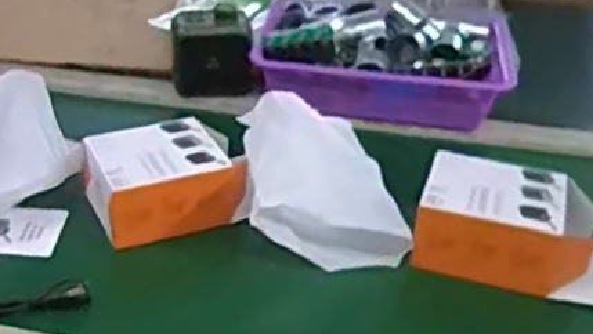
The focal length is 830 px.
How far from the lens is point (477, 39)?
0.977 meters

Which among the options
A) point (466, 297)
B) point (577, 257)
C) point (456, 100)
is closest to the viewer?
point (577, 257)

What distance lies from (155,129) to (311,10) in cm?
29.7

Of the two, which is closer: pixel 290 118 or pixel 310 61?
pixel 290 118

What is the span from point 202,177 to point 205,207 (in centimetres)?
3.5

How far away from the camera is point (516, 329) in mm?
759

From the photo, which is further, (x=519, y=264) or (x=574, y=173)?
(x=574, y=173)

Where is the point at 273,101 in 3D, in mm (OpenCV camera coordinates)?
(-23, -63, 808)

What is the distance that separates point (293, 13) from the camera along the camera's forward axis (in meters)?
1.004

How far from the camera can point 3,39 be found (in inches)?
41.63

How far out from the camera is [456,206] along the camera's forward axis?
0.701 meters

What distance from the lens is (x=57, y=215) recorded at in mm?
746

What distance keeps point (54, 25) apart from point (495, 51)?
1.915 ft

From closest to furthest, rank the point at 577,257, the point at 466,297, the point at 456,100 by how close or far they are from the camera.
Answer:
the point at 577,257 → the point at 466,297 → the point at 456,100

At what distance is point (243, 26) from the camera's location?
0.931 m

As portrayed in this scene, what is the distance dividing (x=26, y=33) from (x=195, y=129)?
16.81 inches

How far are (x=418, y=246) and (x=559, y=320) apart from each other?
14.6 centimetres

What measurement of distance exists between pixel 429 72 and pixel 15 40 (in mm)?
541

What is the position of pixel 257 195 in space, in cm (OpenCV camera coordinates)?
(-3.2, 2.3, 69.1)

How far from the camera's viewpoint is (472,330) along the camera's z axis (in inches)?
30.24

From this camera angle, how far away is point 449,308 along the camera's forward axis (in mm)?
769

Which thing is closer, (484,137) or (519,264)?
(519,264)

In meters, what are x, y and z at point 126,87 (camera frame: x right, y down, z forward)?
(-0.199, -0.093, 0.962)
